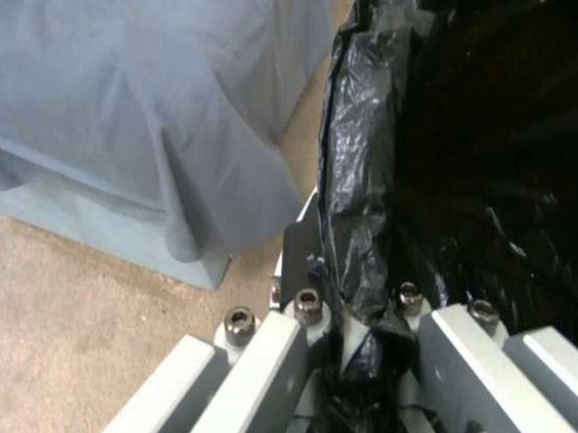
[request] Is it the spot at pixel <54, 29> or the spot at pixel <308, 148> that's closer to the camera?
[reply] the spot at pixel <54, 29>
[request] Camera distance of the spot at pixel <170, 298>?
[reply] roughly 499 mm
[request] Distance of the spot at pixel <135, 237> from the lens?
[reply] roughly 438 mm
